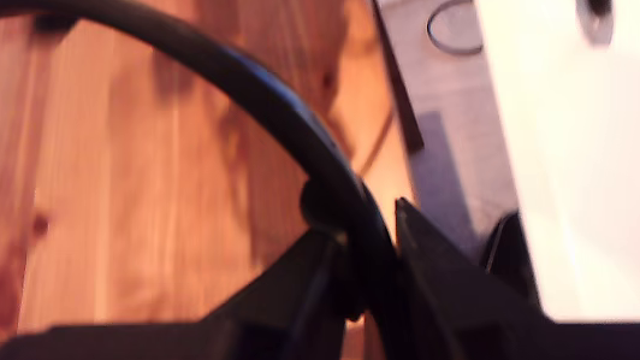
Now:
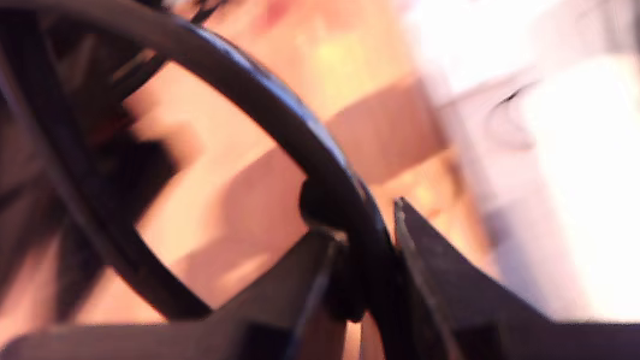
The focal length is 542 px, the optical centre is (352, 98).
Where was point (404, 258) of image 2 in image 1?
on the gripper
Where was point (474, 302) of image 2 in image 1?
on the gripper
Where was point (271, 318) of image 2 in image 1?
on the gripper
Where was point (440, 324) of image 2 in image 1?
on the gripper
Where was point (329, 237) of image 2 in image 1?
on the gripper
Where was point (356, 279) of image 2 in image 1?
on the gripper
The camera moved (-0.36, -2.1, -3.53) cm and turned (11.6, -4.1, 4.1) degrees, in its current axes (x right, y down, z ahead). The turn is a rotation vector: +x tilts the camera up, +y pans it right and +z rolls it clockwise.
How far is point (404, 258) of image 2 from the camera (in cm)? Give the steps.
Match in image 1: it moves with the camera, so can't triangulate
Estimated depth ≈ 10.5 cm
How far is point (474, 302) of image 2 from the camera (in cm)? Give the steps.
Match in image 1: it moves with the camera, so can't triangulate
Estimated depth ≈ 8.4 cm
